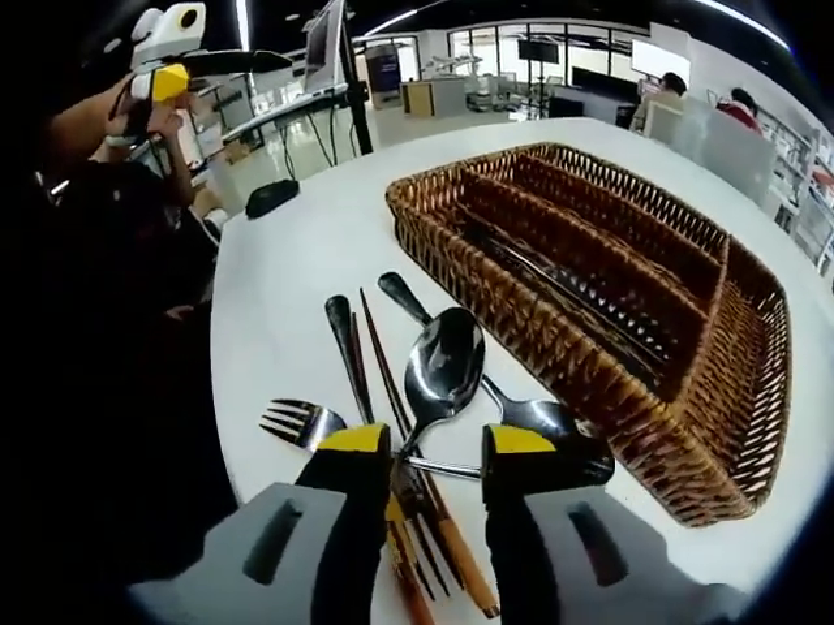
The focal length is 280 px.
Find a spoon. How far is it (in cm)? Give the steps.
Position in the image: (445, 370)
Endpoints: (406, 379), (475, 389)
Span in pixels = √((475 - 406)² + (389 - 379)²) = 70 px
Physical span ≈ 3.8 cm
Depth = focal length × physical span / span in pixels = 280 × 3.8 / 70 = 15.2 cm
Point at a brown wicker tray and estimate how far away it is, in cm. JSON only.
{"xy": [656, 328], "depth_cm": 13.8}
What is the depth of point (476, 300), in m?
0.169
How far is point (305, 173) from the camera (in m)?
2.620
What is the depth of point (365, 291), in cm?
21.4
